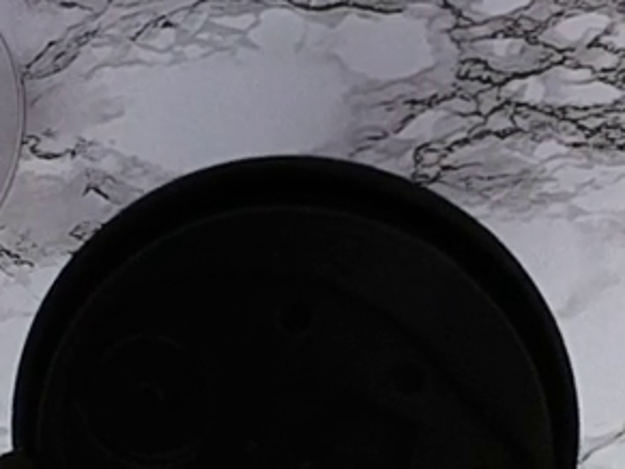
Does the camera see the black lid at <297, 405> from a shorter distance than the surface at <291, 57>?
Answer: Yes.
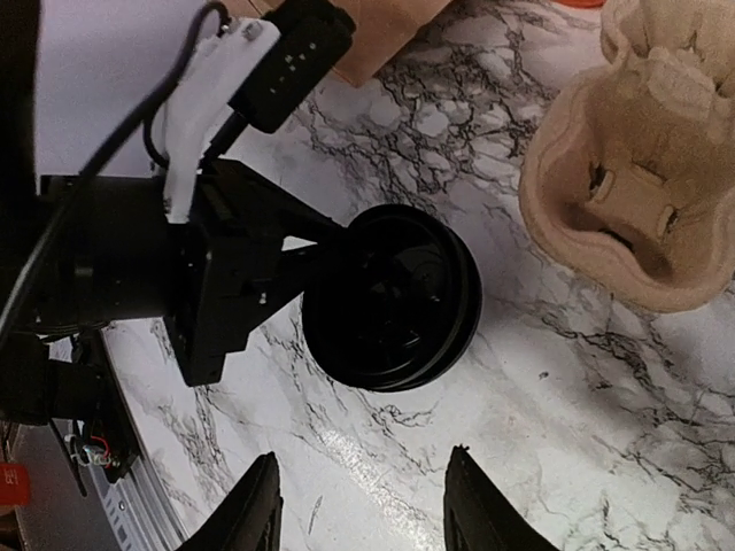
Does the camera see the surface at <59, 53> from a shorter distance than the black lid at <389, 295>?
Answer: No.
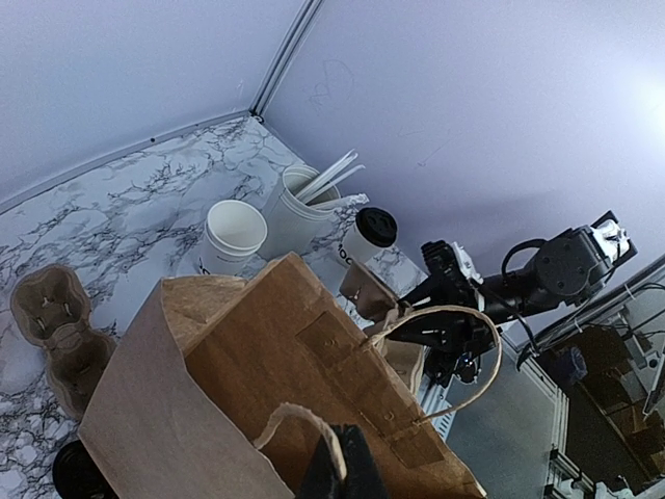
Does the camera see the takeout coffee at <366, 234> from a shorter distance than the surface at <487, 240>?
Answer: Yes.
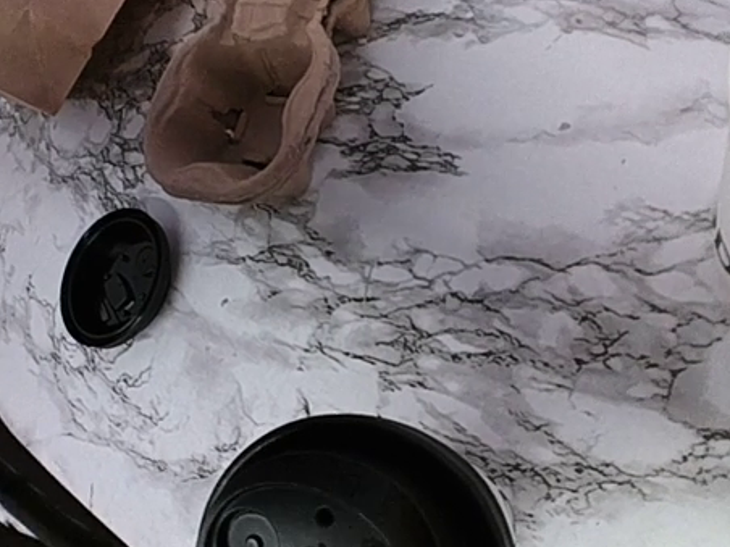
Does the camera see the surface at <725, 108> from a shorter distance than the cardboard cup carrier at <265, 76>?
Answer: Yes.
